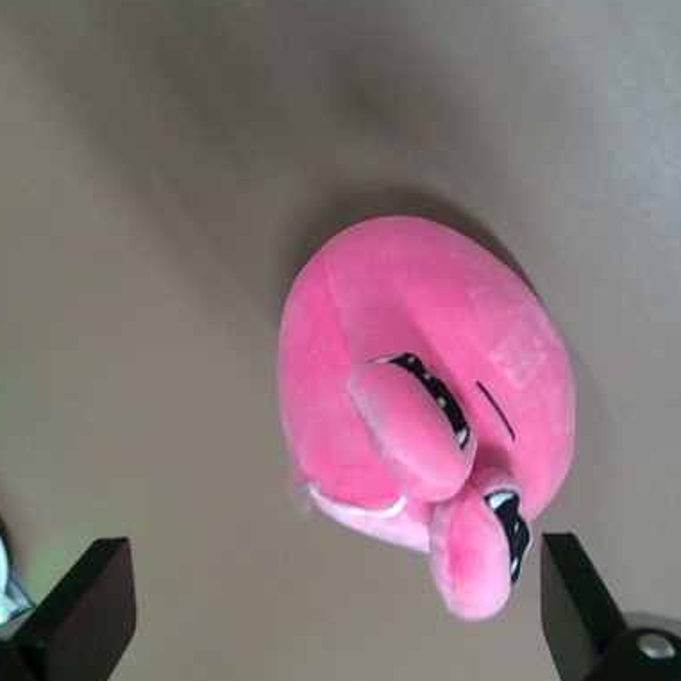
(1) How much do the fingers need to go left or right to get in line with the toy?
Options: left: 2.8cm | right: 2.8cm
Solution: right: 2.8cm
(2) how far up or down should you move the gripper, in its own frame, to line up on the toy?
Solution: Up: 0.9cm.
